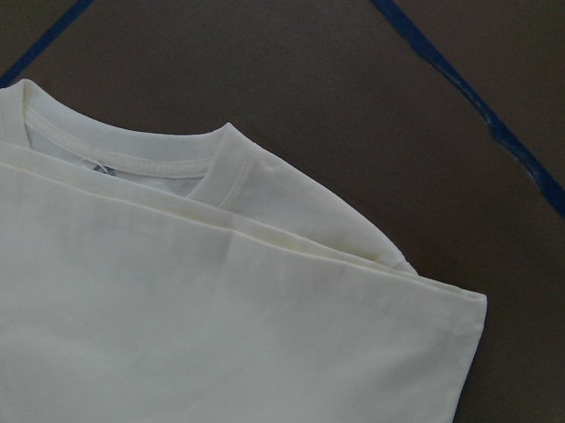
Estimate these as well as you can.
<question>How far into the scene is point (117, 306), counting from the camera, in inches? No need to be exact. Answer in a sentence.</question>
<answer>Point (117, 306) lies at roughly 11 inches from the camera.</answer>
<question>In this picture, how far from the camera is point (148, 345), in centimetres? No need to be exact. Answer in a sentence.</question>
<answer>The z-distance from the camera to point (148, 345) is 28 centimetres.</answer>
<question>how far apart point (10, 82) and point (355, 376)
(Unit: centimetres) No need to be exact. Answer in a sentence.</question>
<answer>Going straight from point (10, 82) to point (355, 376) covers 33 centimetres.</answer>
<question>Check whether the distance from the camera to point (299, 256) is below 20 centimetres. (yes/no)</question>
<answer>no</answer>
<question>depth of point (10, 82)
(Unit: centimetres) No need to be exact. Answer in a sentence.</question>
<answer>In this image, the depth of point (10, 82) is roughly 32 centimetres.</answer>
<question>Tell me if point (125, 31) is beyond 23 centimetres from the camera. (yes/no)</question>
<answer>yes</answer>
